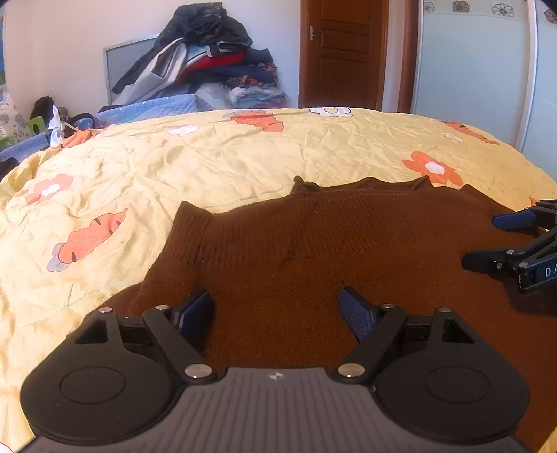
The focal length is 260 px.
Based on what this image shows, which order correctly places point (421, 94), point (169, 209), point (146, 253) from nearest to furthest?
point (146, 253) < point (169, 209) < point (421, 94)

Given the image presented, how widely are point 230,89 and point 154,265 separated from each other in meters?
1.842

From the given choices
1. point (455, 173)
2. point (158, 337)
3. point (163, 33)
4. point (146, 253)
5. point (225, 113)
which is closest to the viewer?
point (158, 337)

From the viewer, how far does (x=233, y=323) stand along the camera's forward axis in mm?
124

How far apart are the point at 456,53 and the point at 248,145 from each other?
3.983 feet

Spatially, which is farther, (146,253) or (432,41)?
(432,41)

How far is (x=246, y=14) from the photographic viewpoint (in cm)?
160.4

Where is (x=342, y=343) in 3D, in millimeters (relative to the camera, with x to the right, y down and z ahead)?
(31, 53, 115)

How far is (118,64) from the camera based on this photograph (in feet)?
5.268

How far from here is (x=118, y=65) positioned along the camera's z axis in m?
1.608

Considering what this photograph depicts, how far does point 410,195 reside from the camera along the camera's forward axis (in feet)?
0.734

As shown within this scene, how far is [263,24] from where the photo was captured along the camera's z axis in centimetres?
169.2

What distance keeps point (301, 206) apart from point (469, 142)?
1.717ft

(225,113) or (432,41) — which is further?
(432,41)

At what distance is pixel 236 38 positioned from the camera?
1.406 m

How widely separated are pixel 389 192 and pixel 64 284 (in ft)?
0.956

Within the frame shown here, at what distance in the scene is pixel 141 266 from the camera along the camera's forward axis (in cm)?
16.8

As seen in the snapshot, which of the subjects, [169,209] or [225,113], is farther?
[225,113]

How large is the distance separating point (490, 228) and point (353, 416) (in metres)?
0.244

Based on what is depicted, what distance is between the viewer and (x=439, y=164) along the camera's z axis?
327 millimetres

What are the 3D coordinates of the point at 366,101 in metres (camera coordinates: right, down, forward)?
(0.915, -1.332, 2.295)

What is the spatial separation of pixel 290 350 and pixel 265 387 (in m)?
0.063

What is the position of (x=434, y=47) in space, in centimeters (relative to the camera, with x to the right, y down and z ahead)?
(81.8, -95.4, 90.1)
